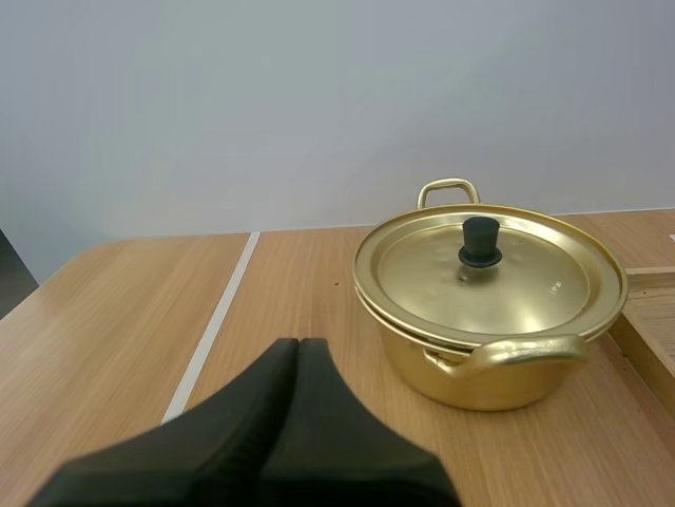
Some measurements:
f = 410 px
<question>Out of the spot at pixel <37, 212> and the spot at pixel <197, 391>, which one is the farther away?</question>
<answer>the spot at pixel <37, 212></answer>
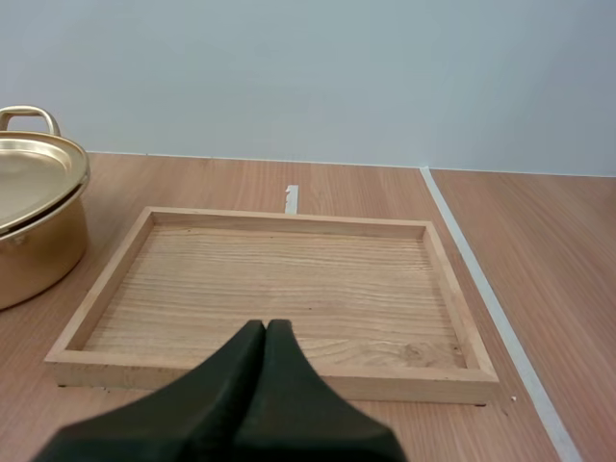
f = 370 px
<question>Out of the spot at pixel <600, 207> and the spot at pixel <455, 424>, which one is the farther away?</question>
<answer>the spot at pixel <600, 207></answer>
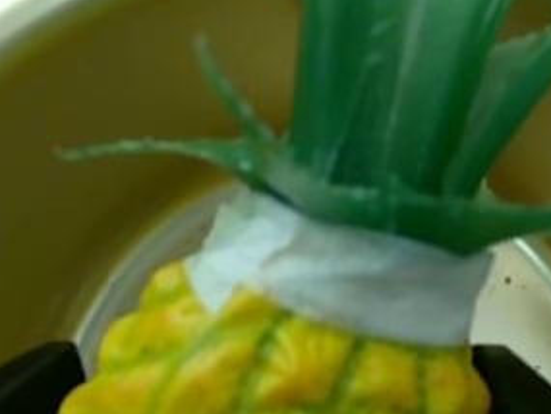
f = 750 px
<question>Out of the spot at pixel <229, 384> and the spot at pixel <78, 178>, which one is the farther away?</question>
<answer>the spot at pixel <78, 178></answer>
